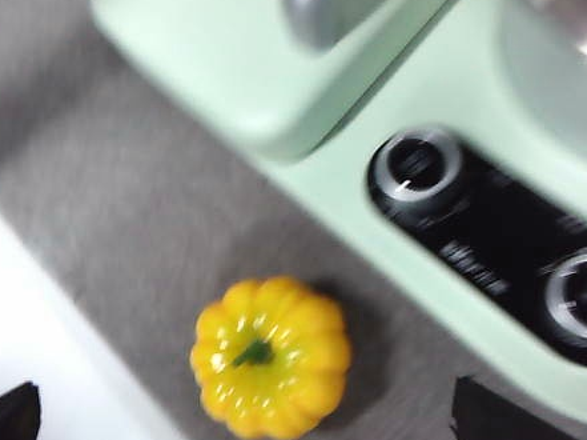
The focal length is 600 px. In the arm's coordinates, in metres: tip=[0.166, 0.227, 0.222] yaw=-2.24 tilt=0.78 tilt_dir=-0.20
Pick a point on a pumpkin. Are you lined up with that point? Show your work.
Pumpkin: at (272, 358)
Where the gripper would land if lowered vertically: (407, 428)
Offset right in the image ≈ -0.052 m
Offset up in the image ≈ 0.030 m
Image right, in the arm's axes = (cos(yaw), sin(yaw)) = (cos(-2.24), sin(-2.24)) = (-0.620, -0.784)
Image up, in the arm's axes = (-sin(yaw), cos(yaw)) = (0.784, -0.620)
Move = offset right * image right + offset up * image up = -0.052 * (-0.620, -0.784) + 0.030 * (0.784, -0.620) = (0.056, 0.022) m
Target = tip + move = (0.166, 0.227) + (0.056, 0.022) = (0.222, 0.249) m
Length of the move = sqrt(0.056^2 + 0.022^2) = 0.060 m
Lined up (within 0.02 m)? 0.060 >= 0.02, so no
